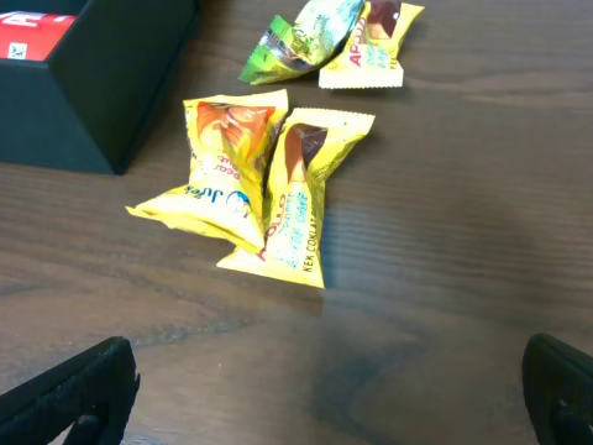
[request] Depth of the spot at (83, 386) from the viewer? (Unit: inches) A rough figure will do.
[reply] ~3 in.
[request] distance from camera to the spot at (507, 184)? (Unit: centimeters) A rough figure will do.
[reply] ~23 cm.
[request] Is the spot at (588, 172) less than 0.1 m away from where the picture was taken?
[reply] No.
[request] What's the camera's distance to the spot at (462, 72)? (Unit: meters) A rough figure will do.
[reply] ~0.29 m.
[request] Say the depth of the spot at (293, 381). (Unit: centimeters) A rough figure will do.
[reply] ~18 cm.
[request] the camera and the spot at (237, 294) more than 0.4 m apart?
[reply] No.
